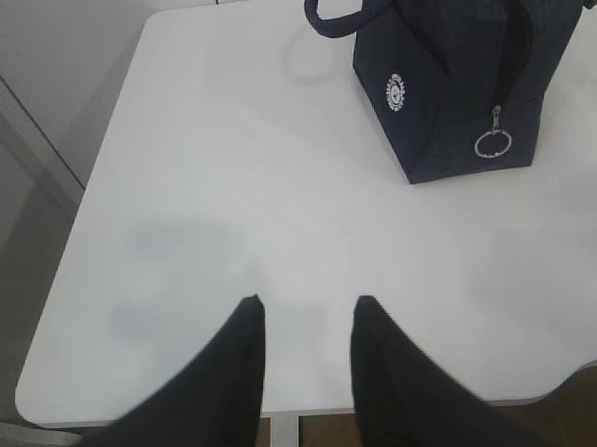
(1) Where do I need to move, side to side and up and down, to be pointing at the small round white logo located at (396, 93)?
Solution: Right 3.4 inches / up 0.9 inches
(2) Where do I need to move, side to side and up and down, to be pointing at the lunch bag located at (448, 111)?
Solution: Right 4.5 inches / up 0.6 inches
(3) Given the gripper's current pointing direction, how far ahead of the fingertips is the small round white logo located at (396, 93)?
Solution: About 13.4 inches
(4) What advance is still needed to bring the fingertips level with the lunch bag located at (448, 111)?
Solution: About 10.7 inches
